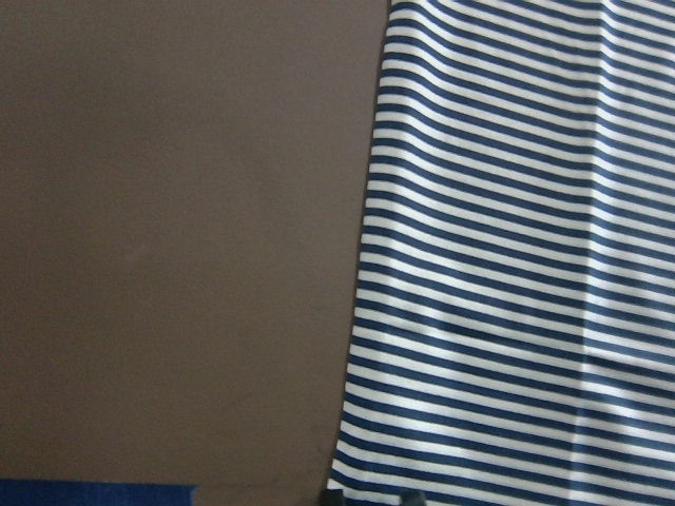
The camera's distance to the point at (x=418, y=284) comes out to 17 cm.
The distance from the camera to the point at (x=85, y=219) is 16 cm.
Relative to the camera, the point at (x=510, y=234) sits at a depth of 18 cm.
